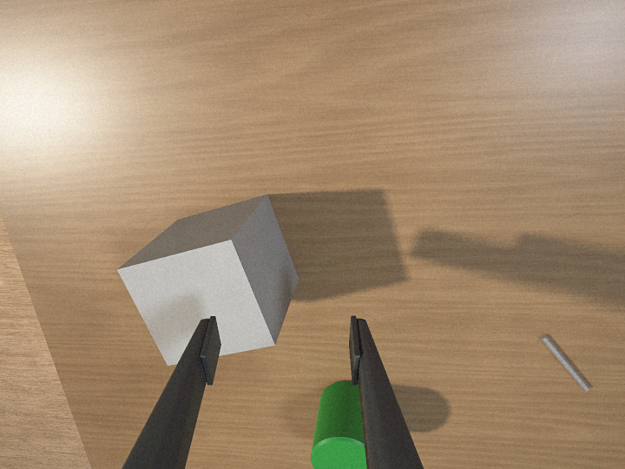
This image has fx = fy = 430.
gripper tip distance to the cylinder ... 0.086 m.
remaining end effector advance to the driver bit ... 0.034 m.
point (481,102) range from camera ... 0.168 m.
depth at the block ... 0.155 m.
